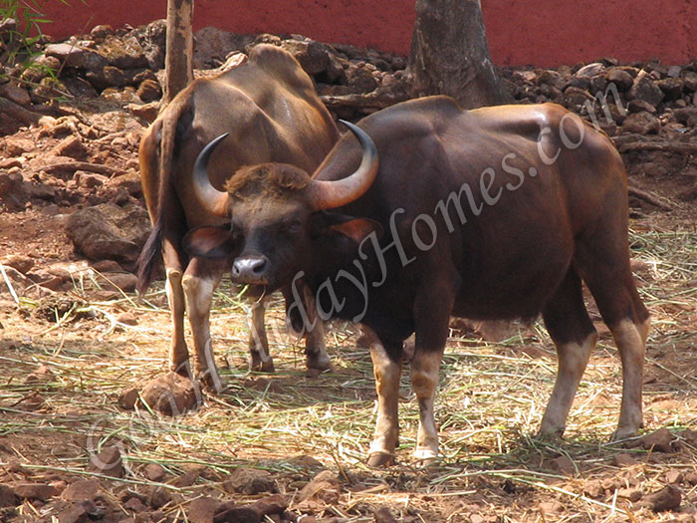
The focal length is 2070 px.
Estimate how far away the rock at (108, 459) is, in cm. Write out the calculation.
Endpoints: (88, 464), (123, 464)
Actual size ≈ 16.3 cm
Size in the image = 123 − 88 = 35 px
Depth = focal length × actual size / size in the image = 2070 × 16.3 / 35 = 964.0 cm
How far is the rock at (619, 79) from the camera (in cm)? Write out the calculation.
Endpoints: (608, 70), (631, 85)
Actual size ≈ 32.0 cm
Size in the image = √((631 − 608)² + (85 − 70)²) = 27 px
Depth = focal length × actual size / size in the image = 2070 × 32.0 / 27 = 2453.3 cm
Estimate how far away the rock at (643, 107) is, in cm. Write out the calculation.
Endpoints: (627, 107), (656, 109)
Actual size ≈ 32.3 cm
Size in the image = √((656 − 627)² + (109 − 107)²) = 29 px
Depth = focal length × actual size / size in the image = 2070 × 32.3 / 29 = 2305.6 cm
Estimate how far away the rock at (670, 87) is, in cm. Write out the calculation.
Endpoints: (657, 85), (683, 85)
Actual size ≈ 30.5 cm
Size in the image = 683 − 657 = 26 px
Depth = focal length × actual size / size in the image = 2070 × 30.5 / 26 = 2428.3 cm
